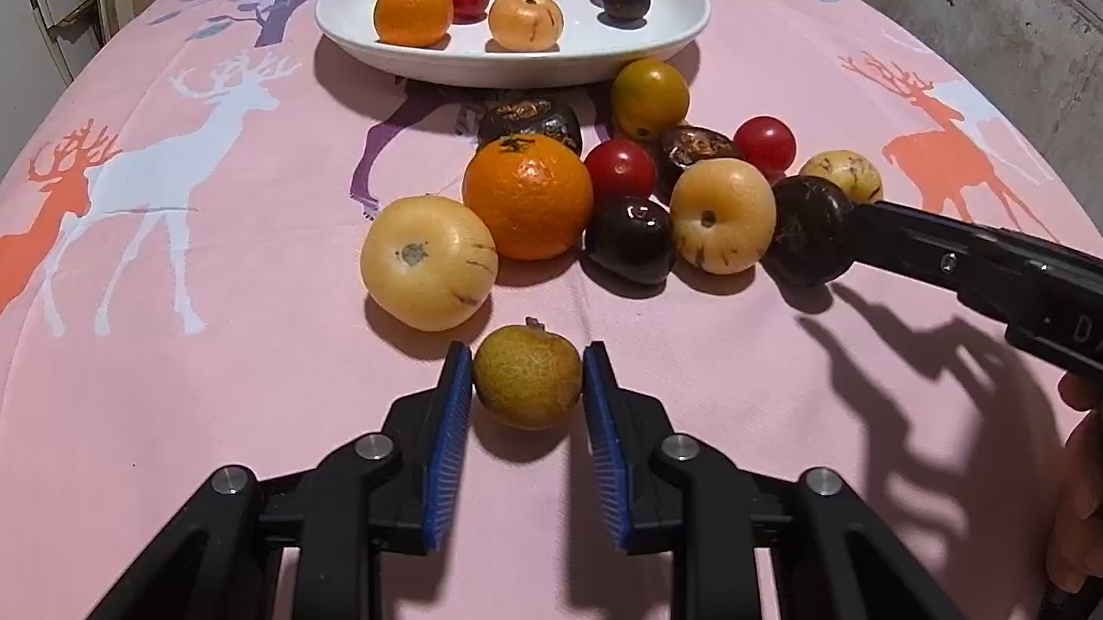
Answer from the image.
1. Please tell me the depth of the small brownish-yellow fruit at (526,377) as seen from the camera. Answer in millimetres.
111 millimetres from the camera.
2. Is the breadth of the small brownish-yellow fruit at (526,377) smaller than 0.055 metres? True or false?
True
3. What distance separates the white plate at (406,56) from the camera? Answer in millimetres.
Estimated at 204 millimetres.
